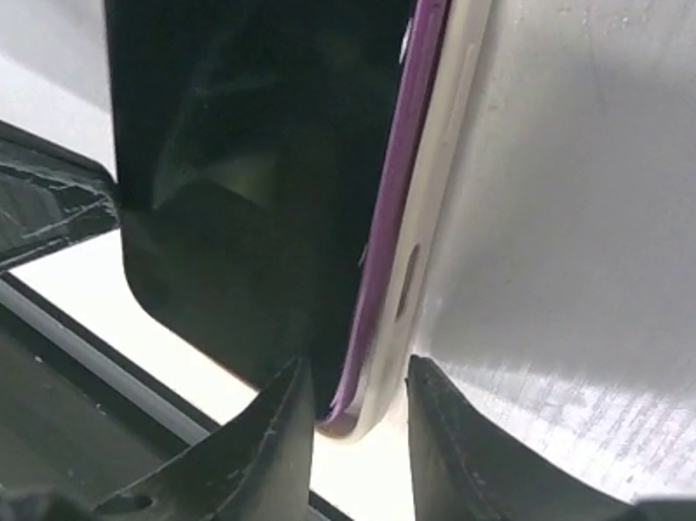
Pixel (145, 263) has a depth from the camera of 0.17 metres.
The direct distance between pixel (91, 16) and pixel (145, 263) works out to 0.06 metres.
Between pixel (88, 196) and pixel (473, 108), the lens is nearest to pixel (473, 108).
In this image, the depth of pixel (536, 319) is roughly 0.13 metres.
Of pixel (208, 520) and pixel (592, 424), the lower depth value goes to pixel (208, 520).
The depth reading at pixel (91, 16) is 0.17 metres.
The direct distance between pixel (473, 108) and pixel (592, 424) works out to 0.07 metres.
